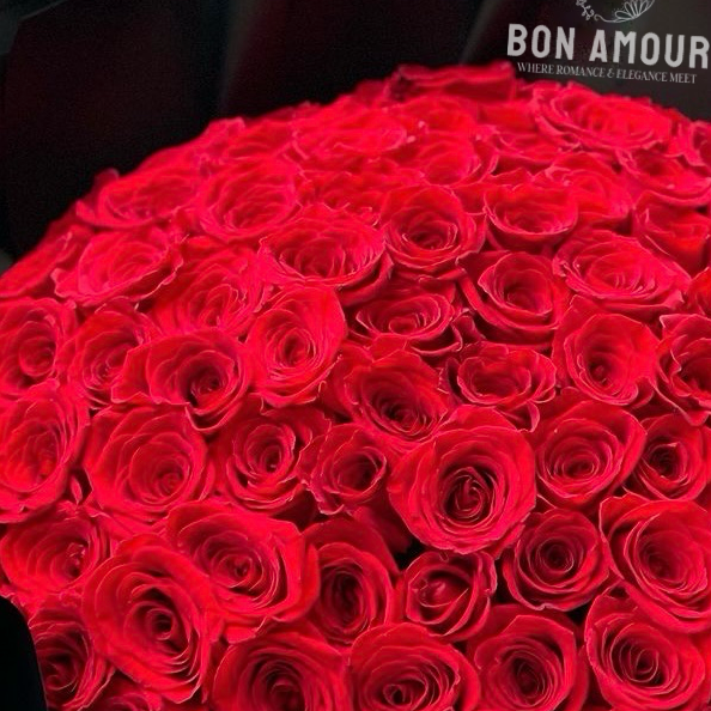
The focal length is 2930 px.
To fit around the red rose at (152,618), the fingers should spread 6.6 centimetres.
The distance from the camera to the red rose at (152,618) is 113.7 centimetres.
